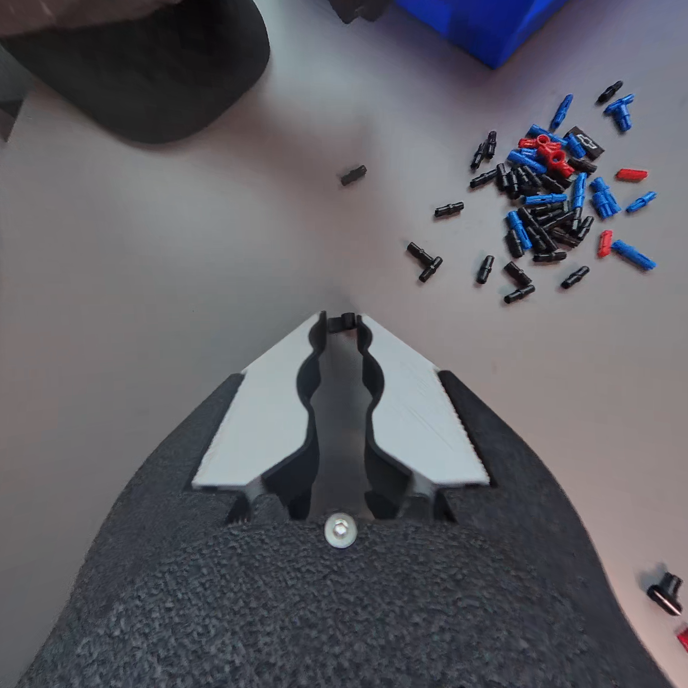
> If you measured from the camera, would the surface at (165, 395) or the surface at (294, 153) be closer?
the surface at (165, 395)
> What distance separates the surface at (70, 182) from the camera? Round it.
about 17 cm
> What's the distance from my viewpoint to the surface at (118, 67)? Round it.
about 17 cm
